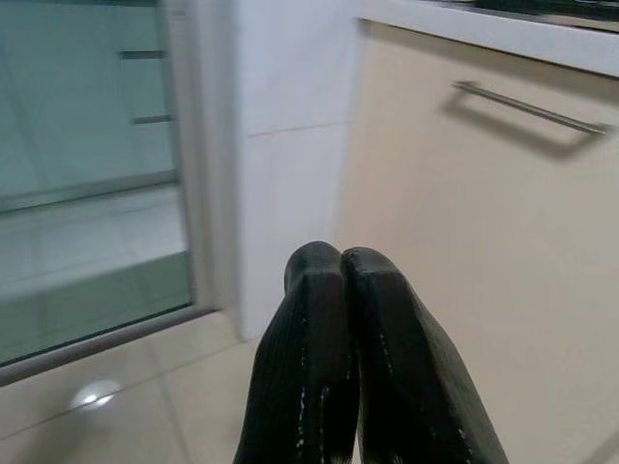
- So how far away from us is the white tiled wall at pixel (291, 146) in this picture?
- It's 77.2 centimetres away.
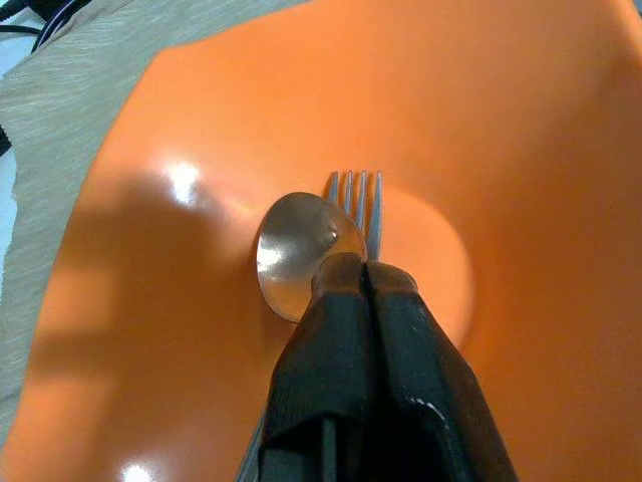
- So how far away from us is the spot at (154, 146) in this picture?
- It's 15.3 centimetres away.
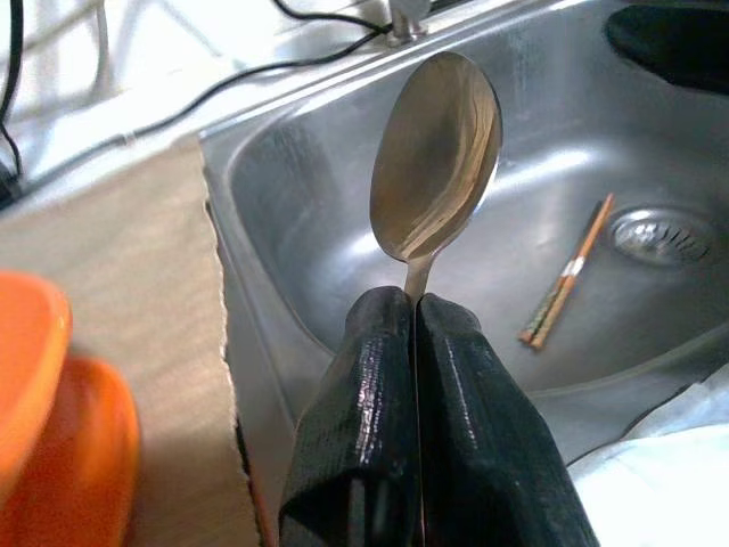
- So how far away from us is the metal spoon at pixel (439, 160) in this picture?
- It's 12.5 centimetres away.
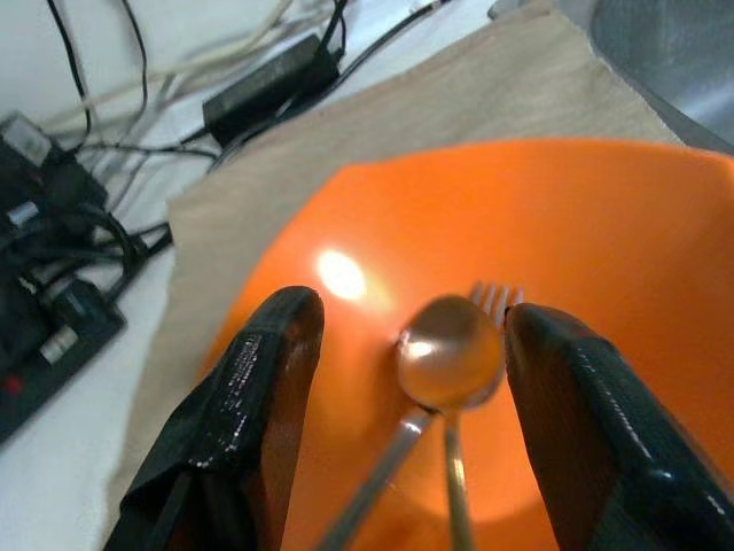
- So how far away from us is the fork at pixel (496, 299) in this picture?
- It's 19.7 centimetres away.
